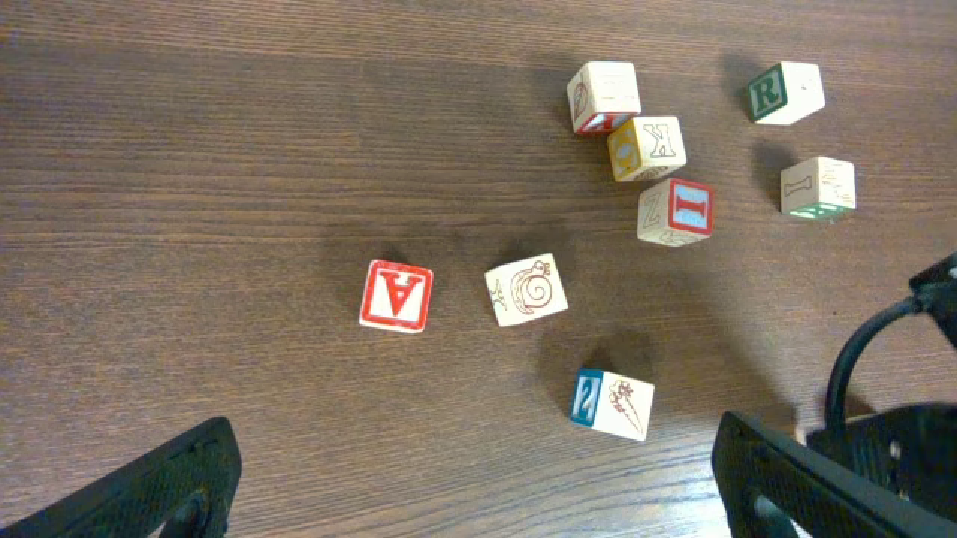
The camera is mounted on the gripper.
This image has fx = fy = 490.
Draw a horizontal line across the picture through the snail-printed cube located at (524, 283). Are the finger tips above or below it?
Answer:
below
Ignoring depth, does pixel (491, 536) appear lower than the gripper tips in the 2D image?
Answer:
yes
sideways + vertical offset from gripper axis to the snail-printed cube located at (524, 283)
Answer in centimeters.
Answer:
right: 2.3; down: 4.1
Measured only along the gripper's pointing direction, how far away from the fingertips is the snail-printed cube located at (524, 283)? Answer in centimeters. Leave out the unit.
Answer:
14.6
